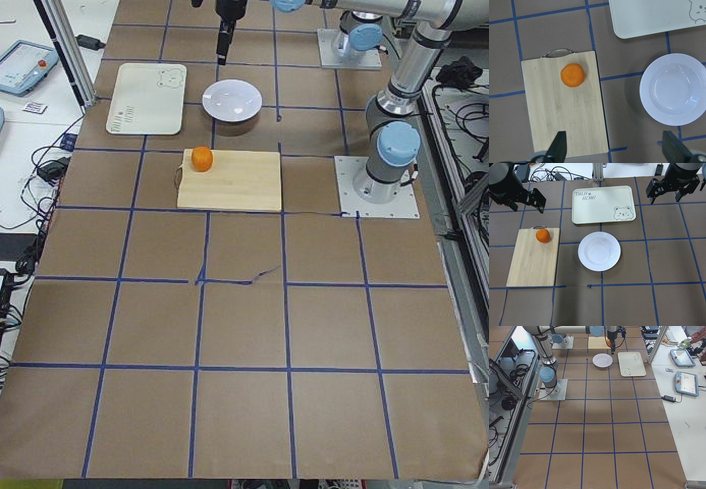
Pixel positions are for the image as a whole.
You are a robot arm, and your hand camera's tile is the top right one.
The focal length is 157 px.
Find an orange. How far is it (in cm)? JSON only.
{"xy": [572, 75], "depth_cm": 44.7}
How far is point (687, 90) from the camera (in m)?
0.512
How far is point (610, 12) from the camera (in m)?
0.507
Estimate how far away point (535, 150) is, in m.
0.528
